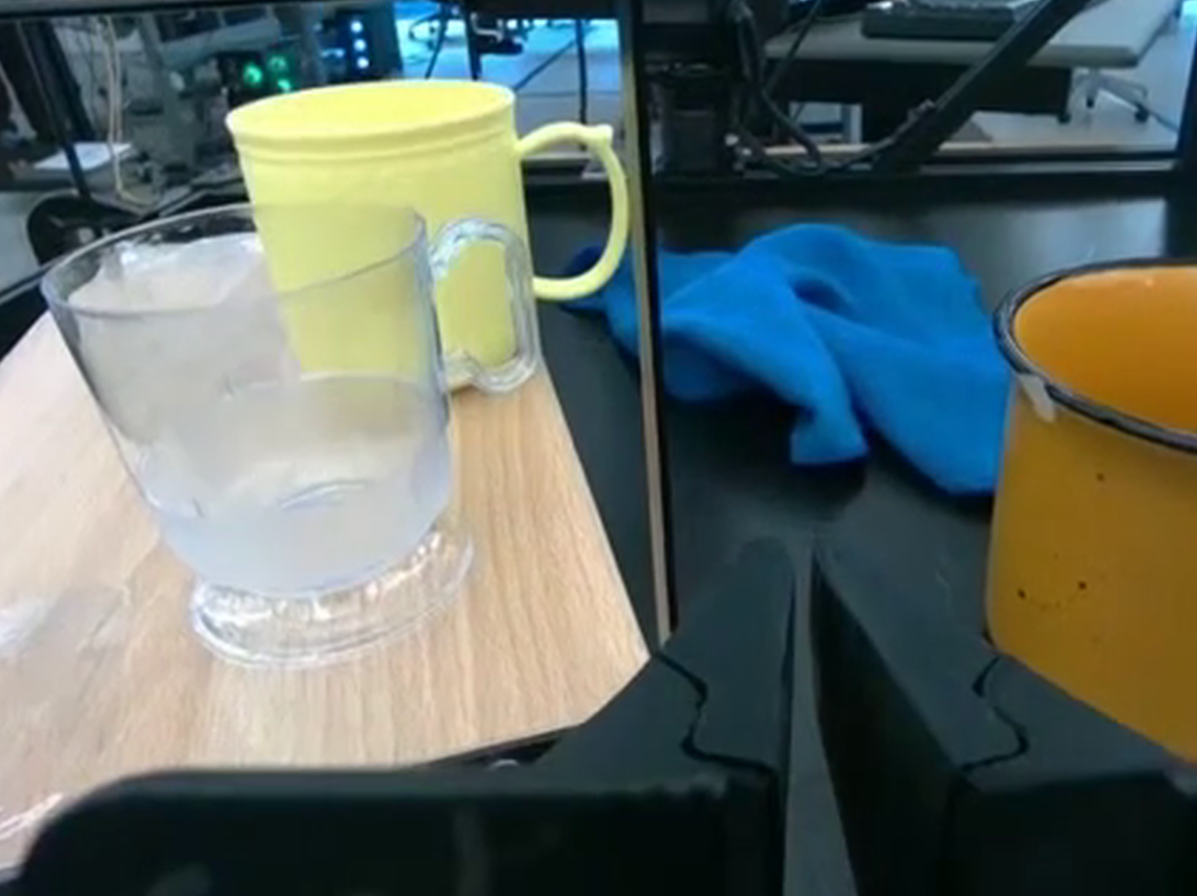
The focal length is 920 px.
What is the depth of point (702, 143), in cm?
67.7
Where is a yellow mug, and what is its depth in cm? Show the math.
Pixel: (404, 146)
Edge pixels: (235, 146), (602, 282)
Apparent size = √((602 - 235)² + (282 - 146)²) = 391 px
Actual size ≈ 12.8 cm
Depth = focal length × actual size / apparent size = 920 × 12.8 / 391 = 30.1 cm
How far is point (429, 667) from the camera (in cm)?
20.7
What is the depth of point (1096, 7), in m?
0.910
